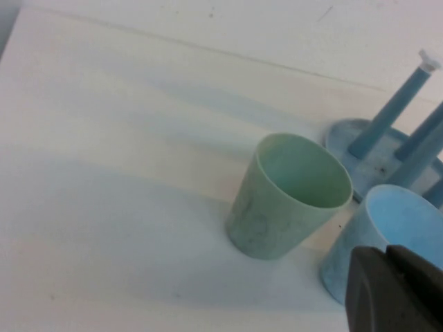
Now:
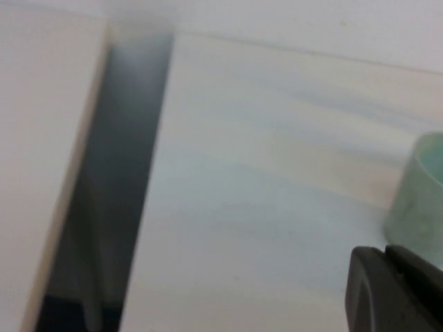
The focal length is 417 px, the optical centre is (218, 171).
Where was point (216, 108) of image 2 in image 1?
[60, 94]
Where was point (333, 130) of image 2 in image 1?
[189, 125]
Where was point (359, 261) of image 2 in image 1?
on the gripper
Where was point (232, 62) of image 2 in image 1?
[85, 44]
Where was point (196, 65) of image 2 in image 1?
[41, 44]
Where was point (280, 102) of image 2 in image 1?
[135, 92]
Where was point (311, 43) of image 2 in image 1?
[172, 32]
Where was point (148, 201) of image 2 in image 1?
out of view
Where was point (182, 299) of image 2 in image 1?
out of view
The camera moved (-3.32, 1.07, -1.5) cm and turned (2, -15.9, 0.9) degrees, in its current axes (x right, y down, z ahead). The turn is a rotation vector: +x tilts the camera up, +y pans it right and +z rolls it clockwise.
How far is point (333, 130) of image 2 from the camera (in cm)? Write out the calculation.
Match in image 1: (189, 125)
Lens distortion: small
Corrected for the turn = (189, 125) rotated by (-2, 15.9, -0.9) degrees = (305, 139)
Disparity in x = 305 − 333 = -28 px
Pixels from centre = 305 − 218 = 87 px
Depth = (focal length × move right − pixels from centre × move ahead) ÷ disparity = (417 × (-3.32) − 87 × (-1.5)) ÷ (-28) = (-1384.44 − (-130.5)) ÷ (-28) = -1253.94 ÷ (-28) = 44.8 cm
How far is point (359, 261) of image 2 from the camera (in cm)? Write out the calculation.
Match in image 1: it moves with the camera, so can't triangulate
Depth by eye ≈ 10.3 cm
